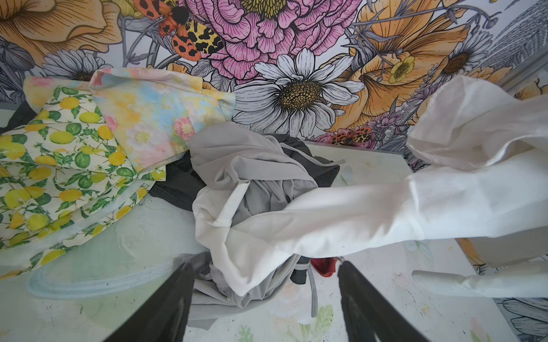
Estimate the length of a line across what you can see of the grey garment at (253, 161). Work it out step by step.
Real span ≈ 13.0 cm
Edge pixels: (216, 189), (279, 143)
Span in pixels = √((279 - 216)² + (189 - 143)²) = 78 px
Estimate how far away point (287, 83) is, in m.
0.46
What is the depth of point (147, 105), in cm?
34.9
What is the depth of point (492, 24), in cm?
41.6
